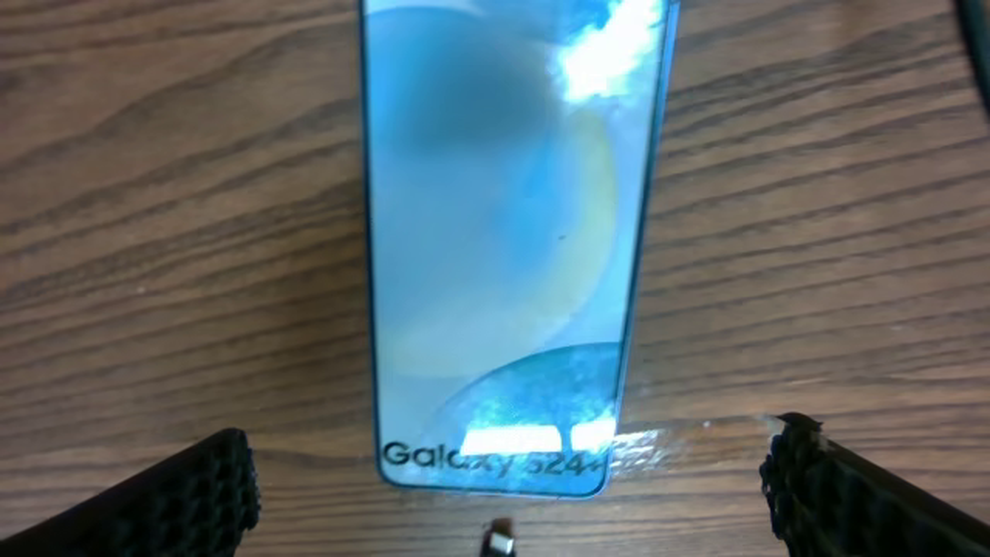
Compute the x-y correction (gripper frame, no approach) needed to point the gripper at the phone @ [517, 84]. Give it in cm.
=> right by 0.6 cm; up by 6.1 cm
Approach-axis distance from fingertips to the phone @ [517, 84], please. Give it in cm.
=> about 6.2 cm
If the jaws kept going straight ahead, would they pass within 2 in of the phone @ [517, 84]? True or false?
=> false
